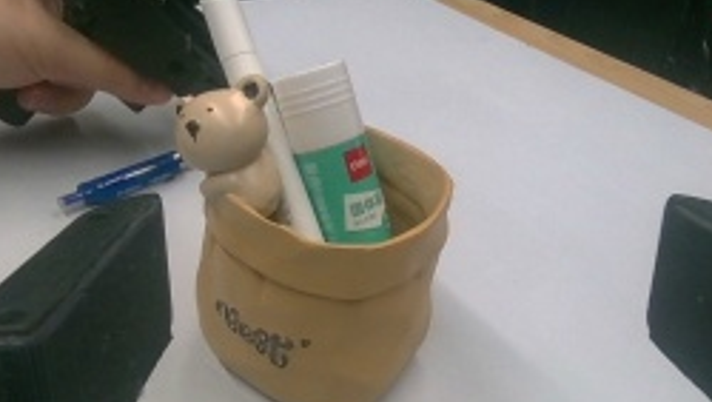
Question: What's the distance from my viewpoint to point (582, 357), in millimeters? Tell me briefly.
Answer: 243 mm or so.

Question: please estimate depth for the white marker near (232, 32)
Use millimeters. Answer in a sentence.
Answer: That's 200 mm.

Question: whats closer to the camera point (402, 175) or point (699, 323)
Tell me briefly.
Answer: Should be point (699, 323).

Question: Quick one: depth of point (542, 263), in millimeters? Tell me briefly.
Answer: Depth: 289 mm.

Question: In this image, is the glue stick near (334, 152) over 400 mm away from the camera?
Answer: no

